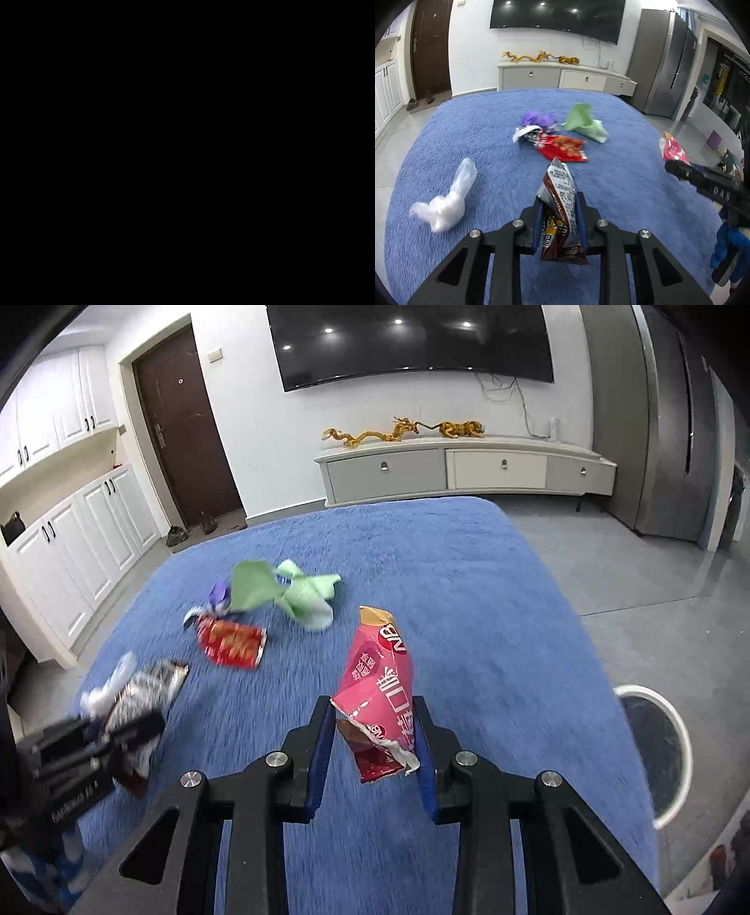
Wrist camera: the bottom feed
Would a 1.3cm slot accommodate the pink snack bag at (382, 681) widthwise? no
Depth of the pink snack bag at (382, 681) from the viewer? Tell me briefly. The pink snack bag at (382, 681) sits 10.7cm from the camera.
